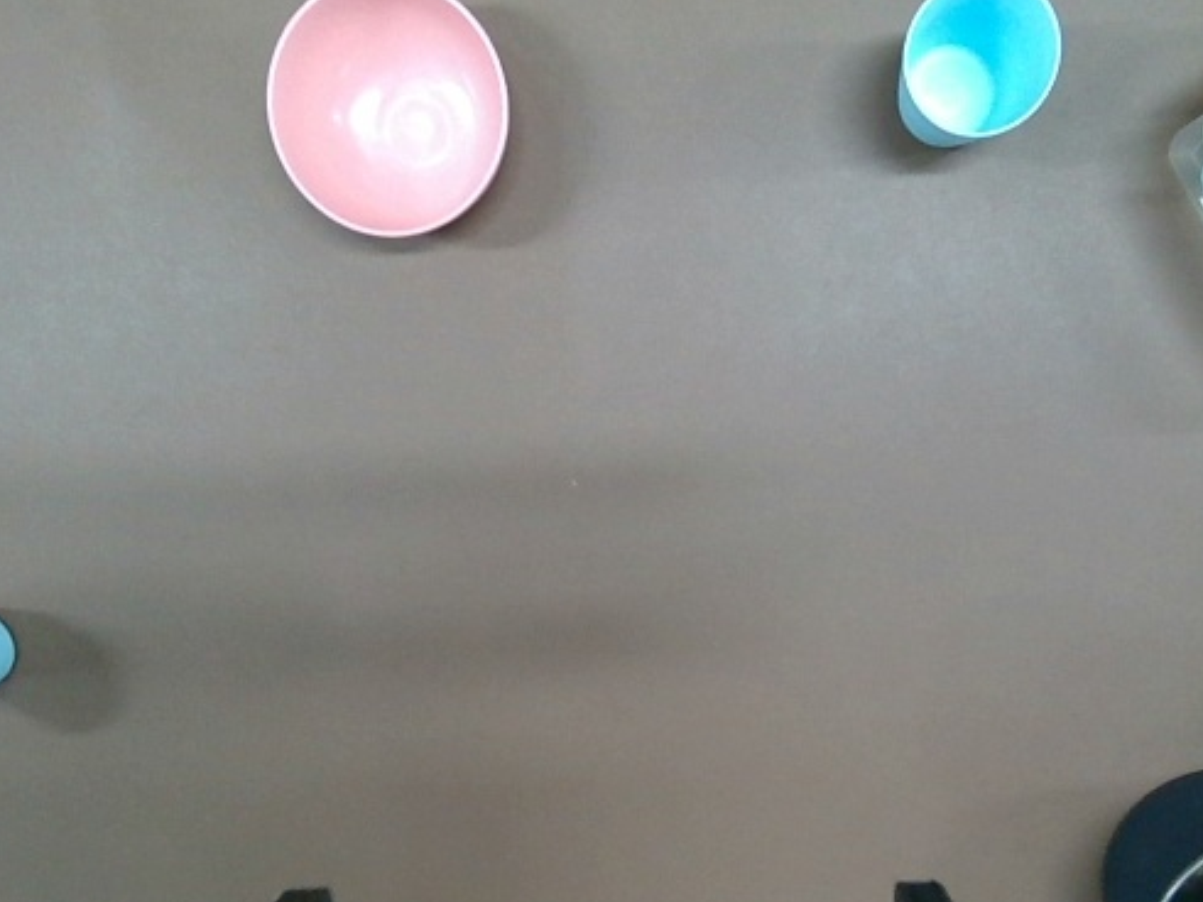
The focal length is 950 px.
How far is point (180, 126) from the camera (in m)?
0.573
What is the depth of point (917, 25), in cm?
49.0
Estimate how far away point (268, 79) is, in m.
0.510
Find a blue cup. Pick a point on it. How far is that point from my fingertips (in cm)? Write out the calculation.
Where the fingertips would meet: at (619, 895), depth ≈ 16.4 cm
Blue cup: at (983, 42), depth ≈ 51.8 cm
Forward = object depth - fingertip depth = 51.8 - 16.4 = 35.4 cm
Right of the fingertips ≈ 17.7 cm
Down from the fingertips ≈ -33.9 cm
Total distance = sqrt(forward^2 + right^2 + down^2) = sqrt(35.4^2 + 17.7^2 + (-33.9)^2) = 52.1 cm
